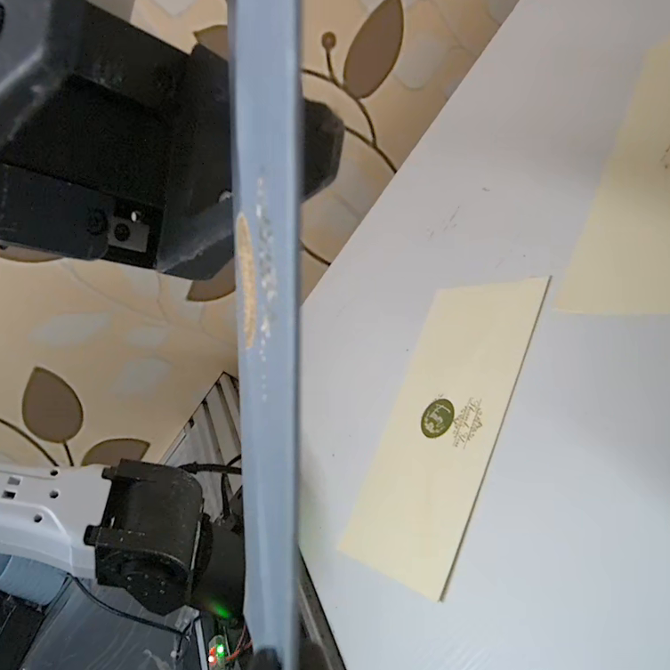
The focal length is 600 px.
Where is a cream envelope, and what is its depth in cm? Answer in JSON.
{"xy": [408, 520], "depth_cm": 41.7}
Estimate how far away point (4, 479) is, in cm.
42.1
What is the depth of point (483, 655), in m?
0.33
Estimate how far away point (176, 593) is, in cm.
44.3
